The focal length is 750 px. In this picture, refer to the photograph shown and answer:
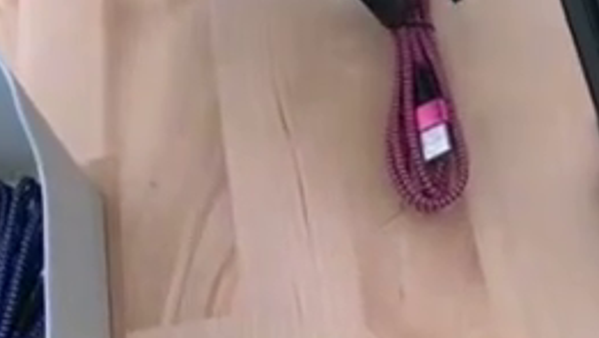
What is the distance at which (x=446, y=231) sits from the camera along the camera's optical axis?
0.926 ft

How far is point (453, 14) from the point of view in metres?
0.327

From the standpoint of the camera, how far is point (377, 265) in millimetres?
281

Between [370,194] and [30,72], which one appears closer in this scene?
[370,194]

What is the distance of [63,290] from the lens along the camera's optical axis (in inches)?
9.78

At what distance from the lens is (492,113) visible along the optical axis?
302mm

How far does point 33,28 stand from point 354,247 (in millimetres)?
190

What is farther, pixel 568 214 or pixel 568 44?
pixel 568 44

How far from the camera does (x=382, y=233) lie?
287mm

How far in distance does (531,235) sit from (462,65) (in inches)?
3.18

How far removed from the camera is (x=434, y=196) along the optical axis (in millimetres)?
281

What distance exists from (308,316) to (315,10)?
0.140m

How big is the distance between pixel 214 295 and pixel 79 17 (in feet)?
0.515

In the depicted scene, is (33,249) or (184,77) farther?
(184,77)

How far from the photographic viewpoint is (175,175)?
315 mm

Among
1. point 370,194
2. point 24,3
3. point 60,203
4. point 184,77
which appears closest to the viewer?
point 60,203

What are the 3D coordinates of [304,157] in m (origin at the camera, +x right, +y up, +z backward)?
(0.002, 0.004, -0.308)

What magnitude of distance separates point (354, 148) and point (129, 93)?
0.105 meters

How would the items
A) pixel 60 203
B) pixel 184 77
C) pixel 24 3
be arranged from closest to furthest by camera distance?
pixel 60 203
pixel 184 77
pixel 24 3

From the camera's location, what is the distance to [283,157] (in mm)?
310

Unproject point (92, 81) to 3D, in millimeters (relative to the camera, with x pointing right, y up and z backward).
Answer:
(-91, 38, -345)

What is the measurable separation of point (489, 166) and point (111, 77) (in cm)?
17.2

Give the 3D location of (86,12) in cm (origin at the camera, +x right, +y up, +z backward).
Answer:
(-9.8, 7.1, -36.4)
